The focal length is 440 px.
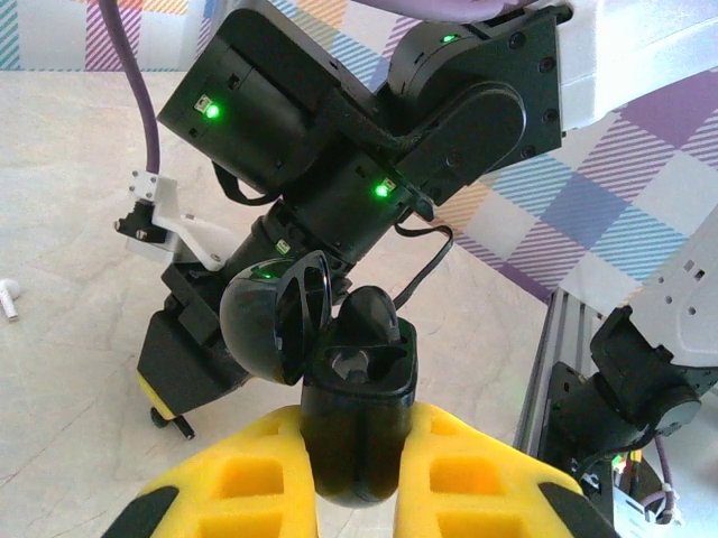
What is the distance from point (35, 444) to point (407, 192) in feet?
0.820

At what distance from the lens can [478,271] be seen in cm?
63.7

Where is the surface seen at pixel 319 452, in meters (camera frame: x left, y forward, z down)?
(0.006, 0.076, 0.032)

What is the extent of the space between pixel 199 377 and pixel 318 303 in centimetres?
16.1

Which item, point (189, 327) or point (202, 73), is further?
point (189, 327)

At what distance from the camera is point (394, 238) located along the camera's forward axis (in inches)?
23.91

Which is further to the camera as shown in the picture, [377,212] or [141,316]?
[141,316]

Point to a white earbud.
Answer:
[9,296]

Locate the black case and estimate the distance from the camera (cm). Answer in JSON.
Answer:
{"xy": [359, 387], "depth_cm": 7.2}

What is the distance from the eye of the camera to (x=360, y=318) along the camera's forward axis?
3.59 inches

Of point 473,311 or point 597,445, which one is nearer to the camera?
point 597,445

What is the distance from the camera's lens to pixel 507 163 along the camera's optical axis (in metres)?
0.199

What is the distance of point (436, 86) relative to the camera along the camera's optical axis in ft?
0.583

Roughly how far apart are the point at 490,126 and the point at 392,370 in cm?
13.3

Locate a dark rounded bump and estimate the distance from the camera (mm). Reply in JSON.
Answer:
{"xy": [370, 315], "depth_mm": 91}

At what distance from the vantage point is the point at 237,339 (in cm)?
7.6

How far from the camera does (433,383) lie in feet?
1.373

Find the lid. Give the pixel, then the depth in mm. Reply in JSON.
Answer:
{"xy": [270, 330], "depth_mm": 73}

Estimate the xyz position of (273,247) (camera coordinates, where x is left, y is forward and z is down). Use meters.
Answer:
(0.041, 0.226, -0.012)

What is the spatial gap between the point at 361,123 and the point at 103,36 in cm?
63.4

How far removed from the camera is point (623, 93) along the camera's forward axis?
0.191m
